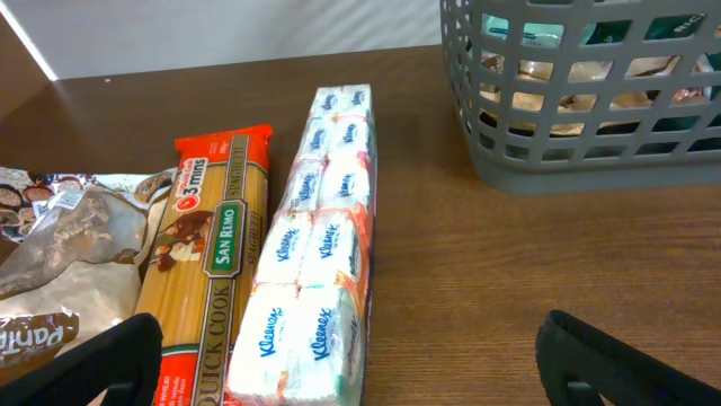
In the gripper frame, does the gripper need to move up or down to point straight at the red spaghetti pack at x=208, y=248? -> Shift down.
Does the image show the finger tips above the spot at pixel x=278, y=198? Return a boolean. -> False.
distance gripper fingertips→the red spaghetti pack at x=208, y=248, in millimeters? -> About 201 mm straight-line.
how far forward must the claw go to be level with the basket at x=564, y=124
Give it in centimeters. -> The basket at x=564, y=124: 18.2 cm.
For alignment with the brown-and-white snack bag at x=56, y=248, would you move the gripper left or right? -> I'm going with left.
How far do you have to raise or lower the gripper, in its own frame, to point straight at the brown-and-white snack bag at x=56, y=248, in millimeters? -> Move 83 mm down.
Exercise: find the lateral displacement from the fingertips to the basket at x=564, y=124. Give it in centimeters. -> 14.2 cm right, more or less.
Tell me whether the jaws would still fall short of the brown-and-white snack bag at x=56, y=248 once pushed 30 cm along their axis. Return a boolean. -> false
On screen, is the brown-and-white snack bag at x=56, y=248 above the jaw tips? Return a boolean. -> True.
